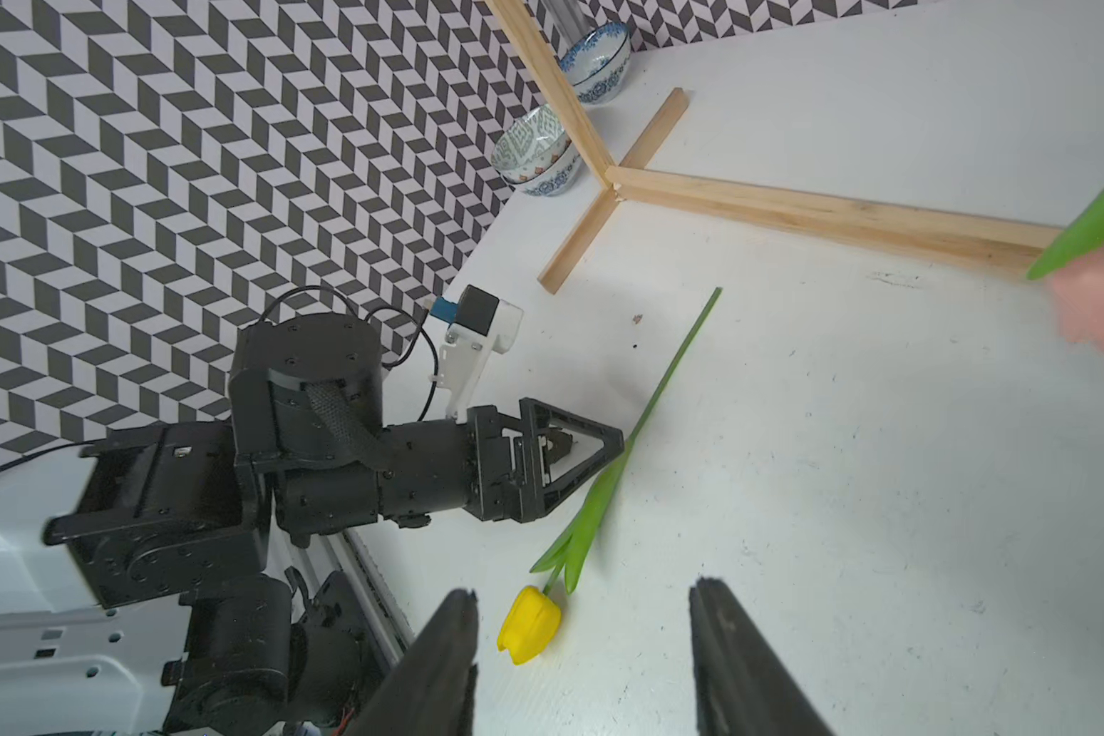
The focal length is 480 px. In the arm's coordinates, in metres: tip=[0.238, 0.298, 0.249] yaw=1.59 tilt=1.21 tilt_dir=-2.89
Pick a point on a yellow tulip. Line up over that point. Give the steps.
Yellow tulip: pixel (529, 627)
Spot straight below the gripper: (792, 693)
Gap right in the picture ≈ -0.147 m
Gap up in the picture ≈ 0.034 m
Picture right, in the arm's axes = (cos(yaw), sin(yaw)) = (cos(1.59), sin(1.59)) = (-0.019, 1.000)
Picture up, in the arm's axes = (-sin(yaw), cos(yaw)) = (-1.000, -0.019)
Move = gap right × picture right + gap up × picture up = -0.147 × (-0.019, 1.000) + 0.034 × (-1.000, -0.019) = (-0.031, -0.148) m
Goal = tip + move = (0.238, 0.298) + (-0.031, -0.148) = (0.207, 0.150) m
Distance to move = √((-0.031)² + (-0.148)²) = 0.151 m
Lined up already (within 0.02 m)? 0.151 ≥ 0.02, so no
